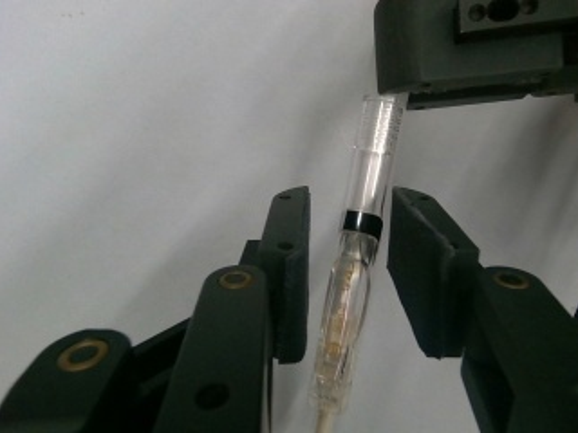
How much distance separates the camera from the spot at pixel (519, 36)? Roughly is fine.
about 8 cm

The spot at pixel (559, 60) is it farther from camera than the spot at pixel (537, 246)?
no

Judging from the image, how far is the spot at pixel (224, 156) from the spot at pixel (537, 246)? Roughly is fine.
about 13 cm

Check whether the distance from the camera to the spot at pixel (515, 242) is below 40 cm.
yes

Depth reading at the spot at pixel (261, 49)? Roughly is fine.
about 15 cm

Please estimate how far the spot at pixel (261, 49) lies from the spot at pixel (559, 60). Roughly is fine.
about 10 cm

Depth of the spot at pixel (224, 156) from the viewer? Roughly is fine.
about 14 cm

Find the distance between the spot at pixel (540, 276) and the spot at pixel (515, 242). Roughly is fine.
about 2 cm

